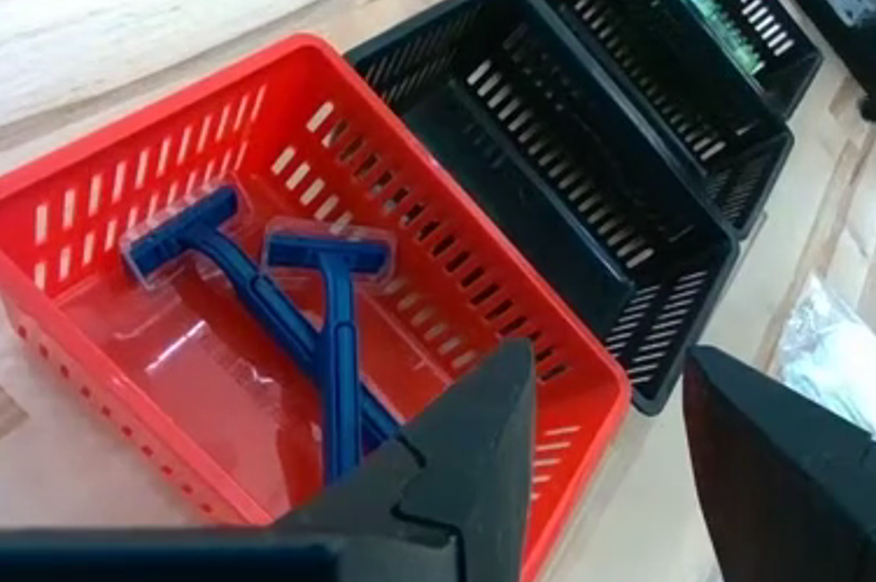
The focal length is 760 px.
The gripper should point straight at the red basket at x=47, y=215. How far must it move in each in-plane direction? Roughly is fine.
=> Left: 12 centimeters / up: 0 centimeters.
For this image, determine the depth of the red basket at x=47, y=215. Roughly is fine.
=> 17 centimeters.
